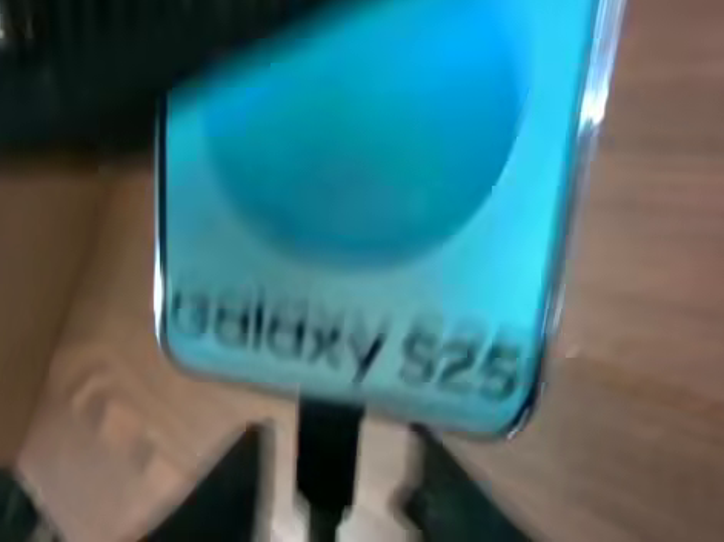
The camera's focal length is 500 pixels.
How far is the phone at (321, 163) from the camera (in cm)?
8.0
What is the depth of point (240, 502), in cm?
8.0
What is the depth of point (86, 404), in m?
0.69
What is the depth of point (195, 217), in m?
0.09
